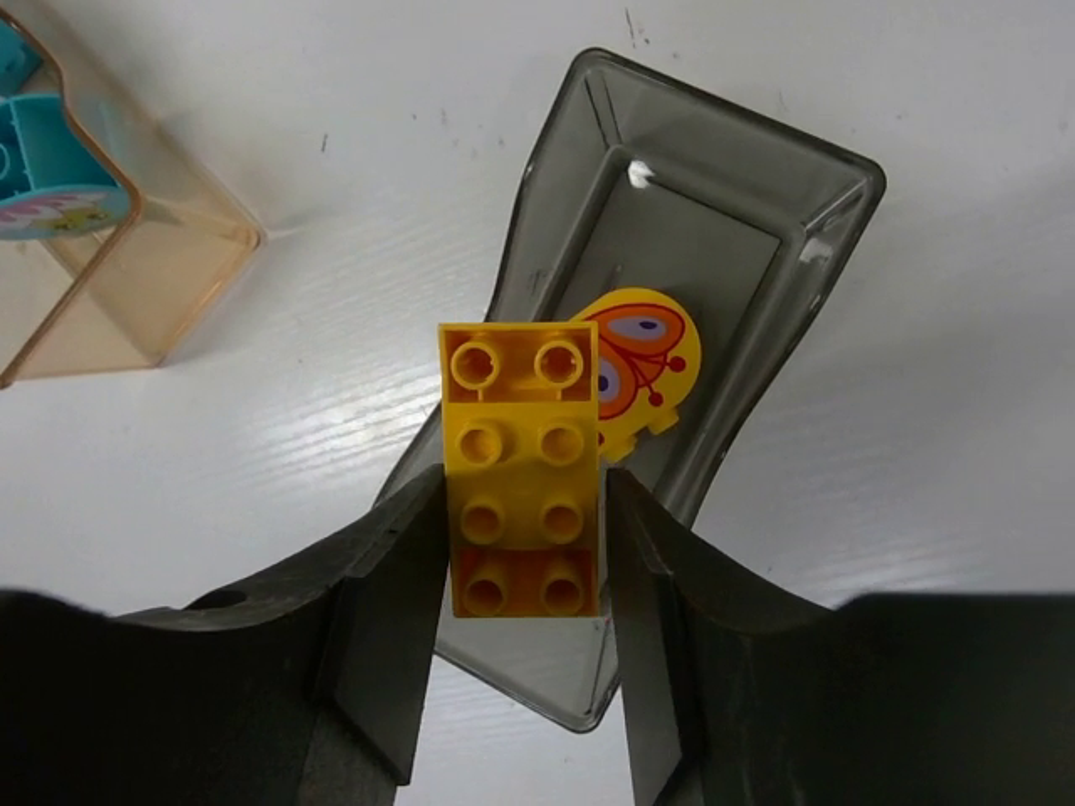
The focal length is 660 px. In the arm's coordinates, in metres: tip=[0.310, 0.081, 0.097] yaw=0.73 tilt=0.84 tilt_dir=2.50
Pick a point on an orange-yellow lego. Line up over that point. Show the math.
Orange-yellow lego: at (518, 476)
Spot straight below the gripper: (526, 482)
Gap right in the picture: about 0.003 m
Gap up in the picture: about 0.004 m
Picture right, in the arm's axes = (cos(yaw), sin(yaw)) = (cos(0.73), sin(0.73)) = (0.745, 0.667)
Picture up, in the arm's axes = (-sin(yaw), cos(yaw)) = (-0.667, 0.745)
Move = gap right * picture right + gap up * picture up = 0.003 * (0.745, 0.667) + 0.004 * (-0.667, 0.745) = (0.000, 0.005) m
New position = tip + move = (0.310, 0.081) + (0.000, 0.005) = (0.310, 0.086) m
Length of the move = sqrt(0.000^2 + 0.005^2) = 0.005 m
Already lined up (within 0.02 m)? 0.005 < 0.02, so yes
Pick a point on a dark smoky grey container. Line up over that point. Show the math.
Dark smoky grey container: at (739, 202)
Spot straight below the gripper: (526, 482)
Gap right in the picture: about 0.049 m
Gap up in the picture: about 0.078 m
Picture right, in the arm's axes = (cos(yaw), sin(yaw)) = (cos(0.73), sin(0.73)) = (0.745, 0.667)
Picture up, in the arm's axes = (-sin(yaw), cos(yaw)) = (-0.667, 0.745)
Move = gap right * picture right + gap up * picture up = 0.049 * (0.745, 0.667) + 0.078 * (-0.667, 0.745) = (-0.016, 0.091) m
New position = tip + move = (0.310, 0.081) + (-0.016, 0.091) = (0.294, 0.172) m
Length of the move = sqrt((-0.016)^2 + 0.091^2) = 0.092 m
Already lined up (within 0.02 m)? 0.092 >= 0.02, so no
